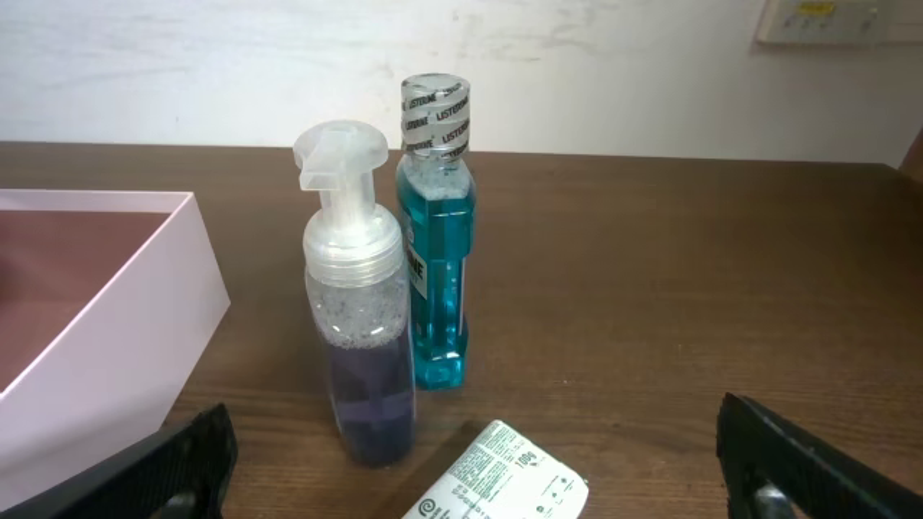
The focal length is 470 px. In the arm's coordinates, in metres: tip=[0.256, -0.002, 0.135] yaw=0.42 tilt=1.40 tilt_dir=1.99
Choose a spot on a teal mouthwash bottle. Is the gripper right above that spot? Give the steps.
Teal mouthwash bottle: at (434, 175)
Where the gripper would land: below the image
Offset right in the image ≈ -0.012 m
Offset up in the image ≈ 0.140 m
Image right, in the arm's axes = (cos(yaw), sin(yaw)) = (cos(0.42), sin(0.42)) = (0.913, 0.408)
Image up, in the arm's axes = (-sin(yaw), cos(yaw)) = (-0.408, 0.913)
Move = offset right × image right + offset up × image up = -0.012 × (0.913, 0.408) + 0.140 × (-0.408, 0.913) = (-0.068, 0.123) m
Goal = tip + move = (0.256, -0.002) + (-0.068, 0.123) = (0.188, 0.121) m
Distance to move = √((-0.068)² + 0.123²) = 0.141 m
Lined up (within 0.02 m)? 0.141 ≥ 0.02, so no
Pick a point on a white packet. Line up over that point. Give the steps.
White packet: at (505, 482)
Where the gripper would land: below the image
Offset right in the image ≈ 0.024 m
Offset up in the image ≈ 0.056 m
Image right, in the arm's axes = (cos(yaw), sin(yaw)) = (cos(0.42), sin(0.42)) = (0.913, 0.408)
Image up, in the arm's axes = (-sin(yaw), cos(yaw)) = (-0.408, 0.913)
Move = offset right × image right + offset up × image up = 0.024 × (0.913, 0.408) + 0.056 × (-0.408, 0.913) = (-0.001, 0.061) m
Goal = tip + move = (0.256, -0.002) + (-0.001, 0.061) = (0.255, 0.059) m
Distance to move = √((-0.001)² + 0.061²) = 0.061 m
Lined up before moving (within 0.02 m)? 0.061 ≥ 0.02, so no
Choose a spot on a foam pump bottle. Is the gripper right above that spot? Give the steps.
Foam pump bottle: at (354, 251)
Where the gripper would land: below the image
Offset right in the image ≈ -0.041 m
Offset up in the image ≈ 0.093 m
Image right, in the arm's axes = (cos(yaw), sin(yaw)) = (cos(0.42), sin(0.42)) = (0.913, 0.408)
Image up, in the arm's axes = (-sin(yaw), cos(yaw)) = (-0.408, 0.913)
Move = offset right × image right + offset up × image up = -0.041 × (0.913, 0.408) + 0.093 × (-0.408, 0.913) = (-0.075, 0.068) m
Goal = tip + move = (0.256, -0.002) + (-0.075, 0.068) = (0.181, 0.066) m
Distance to move = √((-0.075)² + 0.068²) = 0.101 m
Lined up (within 0.02 m)? 0.101 ≥ 0.02, so no
